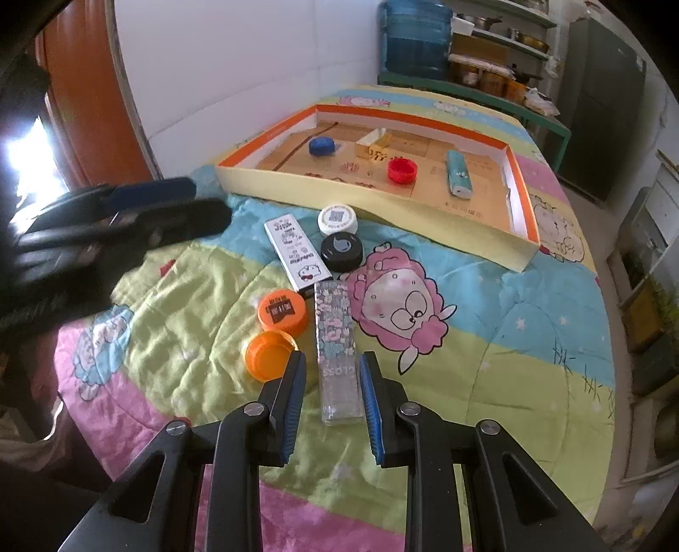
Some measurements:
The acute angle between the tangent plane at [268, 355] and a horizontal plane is 12°.
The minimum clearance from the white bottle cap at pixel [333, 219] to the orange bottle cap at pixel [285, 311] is 2.3 in.
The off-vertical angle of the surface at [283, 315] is 88°.
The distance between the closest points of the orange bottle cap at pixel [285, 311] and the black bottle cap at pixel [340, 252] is 1.3 in.
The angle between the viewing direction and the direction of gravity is 38°.
